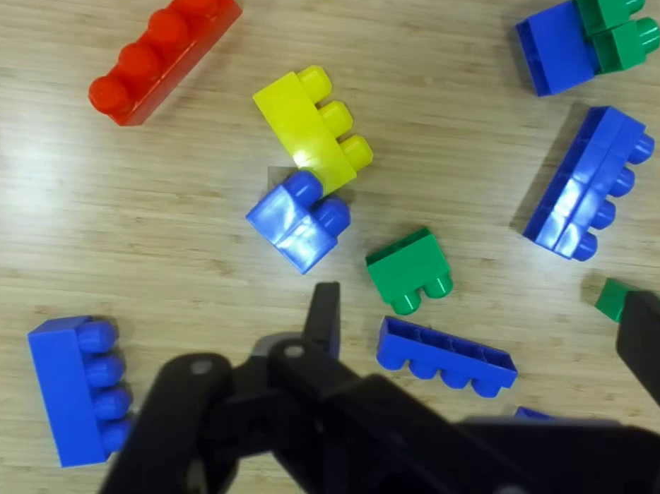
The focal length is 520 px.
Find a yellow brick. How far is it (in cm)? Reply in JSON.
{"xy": [309, 130], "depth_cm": 39.8}
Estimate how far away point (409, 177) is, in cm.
45.3
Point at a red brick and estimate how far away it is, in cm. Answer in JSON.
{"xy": [158, 56], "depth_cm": 35.9}
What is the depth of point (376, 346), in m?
0.49
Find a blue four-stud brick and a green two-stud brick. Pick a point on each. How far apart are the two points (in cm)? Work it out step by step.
Blue four-stud brick: at (446, 353), depth ≈ 45.5 cm
Green two-stud brick: at (410, 268), depth ≈ 43.6 cm
Gap in the image plane ≈ 8.3 cm
Depth gap = 45.5 - 43.6 = 1.9 cm
Total distance = √(gap in the image plane² + depth gap²) = √(8.3² + 1.9²) = 8.5 cm
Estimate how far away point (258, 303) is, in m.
0.47
